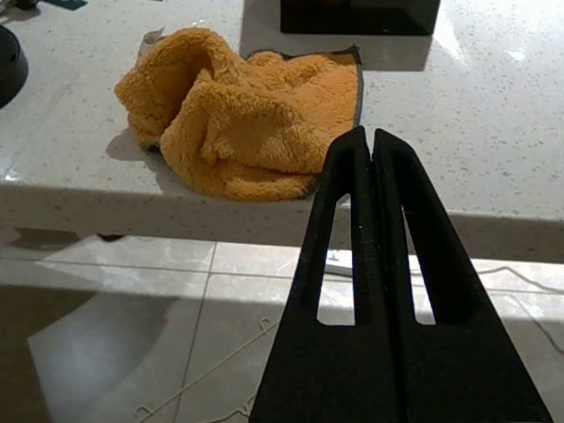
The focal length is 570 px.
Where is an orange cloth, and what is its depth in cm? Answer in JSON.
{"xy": [240, 117], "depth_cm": 29.9}
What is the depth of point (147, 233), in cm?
33.7
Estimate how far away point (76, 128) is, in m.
0.360
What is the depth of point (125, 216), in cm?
32.9
